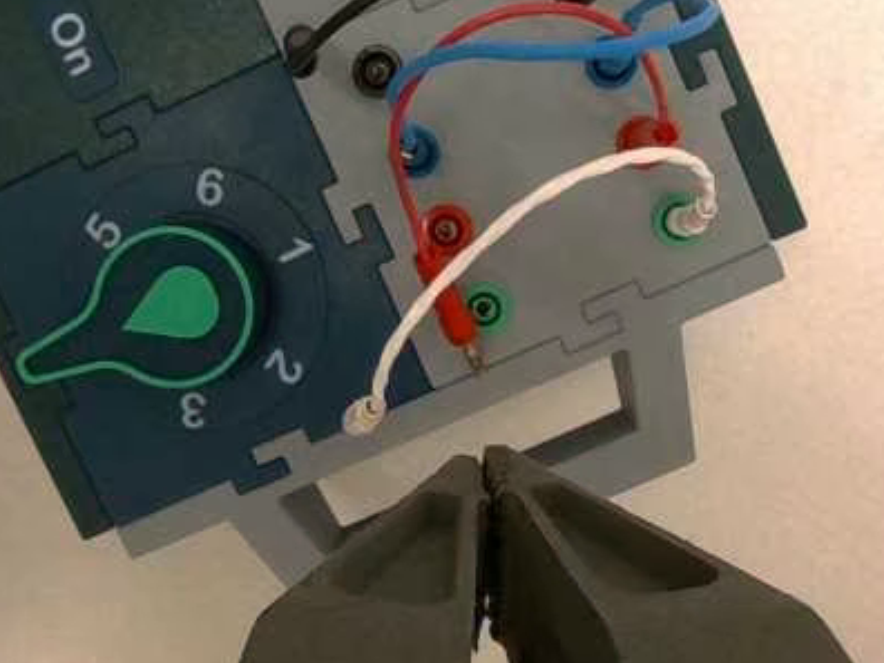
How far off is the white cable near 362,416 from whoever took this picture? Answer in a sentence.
The depth is 23.2 centimeters.
